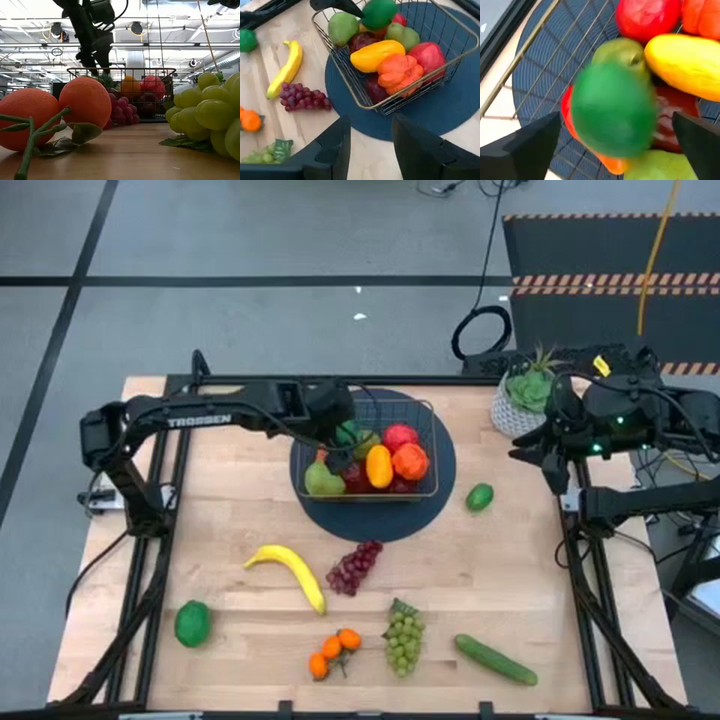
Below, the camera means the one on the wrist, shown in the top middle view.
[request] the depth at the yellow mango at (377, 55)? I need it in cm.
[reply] About 38.6 cm.
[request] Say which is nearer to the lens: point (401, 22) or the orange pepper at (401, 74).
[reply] The orange pepper at (401, 74).
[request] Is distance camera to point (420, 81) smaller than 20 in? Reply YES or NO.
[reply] YES.
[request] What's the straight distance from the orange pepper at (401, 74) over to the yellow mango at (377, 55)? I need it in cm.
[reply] About 6.7 cm.
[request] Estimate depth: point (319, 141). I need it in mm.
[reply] About 71 mm.
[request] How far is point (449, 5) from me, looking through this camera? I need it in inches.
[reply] About 20.5 in.
